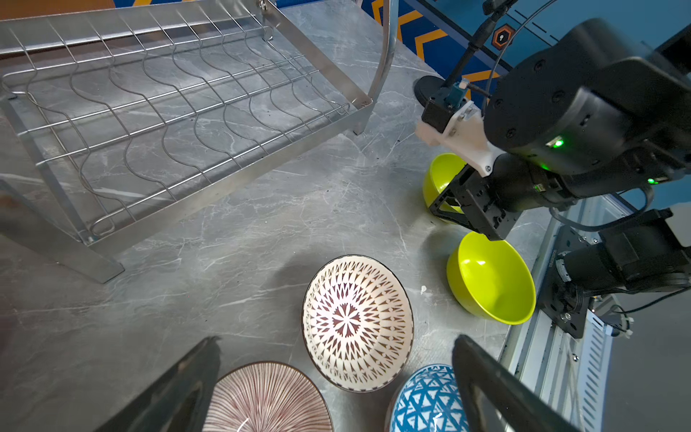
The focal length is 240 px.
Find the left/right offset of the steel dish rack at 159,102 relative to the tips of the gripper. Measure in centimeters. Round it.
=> Left: 25 centimetres.
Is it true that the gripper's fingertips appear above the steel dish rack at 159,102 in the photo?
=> No.
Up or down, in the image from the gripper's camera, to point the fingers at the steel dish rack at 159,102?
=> Up.
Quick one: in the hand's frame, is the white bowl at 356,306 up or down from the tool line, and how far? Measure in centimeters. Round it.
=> Down: 13 centimetres.
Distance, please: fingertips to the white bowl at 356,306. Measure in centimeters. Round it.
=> Approximately 19 centimetres.
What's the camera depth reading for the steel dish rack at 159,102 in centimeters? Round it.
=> Approximately 35 centimetres.
